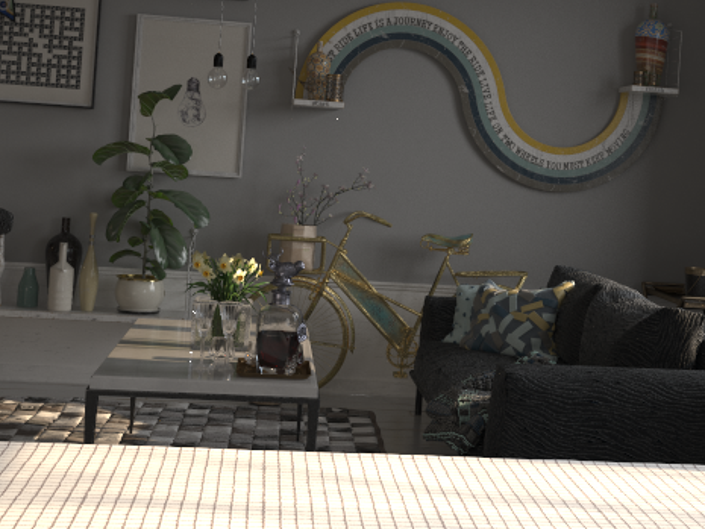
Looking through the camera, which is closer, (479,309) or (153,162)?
(479,309)

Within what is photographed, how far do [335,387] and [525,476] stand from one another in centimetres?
507

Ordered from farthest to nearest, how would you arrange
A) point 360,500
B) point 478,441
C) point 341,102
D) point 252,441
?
point 341,102 > point 252,441 > point 478,441 > point 360,500

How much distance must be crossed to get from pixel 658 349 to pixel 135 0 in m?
3.50

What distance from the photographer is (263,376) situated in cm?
447

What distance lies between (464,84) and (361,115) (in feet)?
1.86

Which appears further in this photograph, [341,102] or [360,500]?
[341,102]

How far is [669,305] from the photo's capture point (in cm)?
721

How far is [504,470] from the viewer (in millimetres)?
2115

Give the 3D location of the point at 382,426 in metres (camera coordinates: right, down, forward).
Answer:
(0.15, 0.75, 6.33)

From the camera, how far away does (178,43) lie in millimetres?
6921

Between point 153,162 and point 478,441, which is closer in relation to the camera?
point 478,441

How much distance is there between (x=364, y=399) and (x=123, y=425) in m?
1.45

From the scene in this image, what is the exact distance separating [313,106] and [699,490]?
16.5ft

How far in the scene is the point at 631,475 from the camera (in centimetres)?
213

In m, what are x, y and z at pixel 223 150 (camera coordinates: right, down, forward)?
(-0.66, -0.59, 6.98)

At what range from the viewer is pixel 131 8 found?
22.7 feet

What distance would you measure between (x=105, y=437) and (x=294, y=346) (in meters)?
1.55

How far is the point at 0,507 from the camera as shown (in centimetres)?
179

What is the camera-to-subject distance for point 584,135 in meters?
7.10

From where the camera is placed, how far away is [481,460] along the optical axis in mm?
2177

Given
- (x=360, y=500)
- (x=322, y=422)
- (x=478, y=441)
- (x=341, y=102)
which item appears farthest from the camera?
(x=341, y=102)

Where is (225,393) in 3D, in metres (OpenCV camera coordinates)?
(-0.40, 0.41, 4.39)
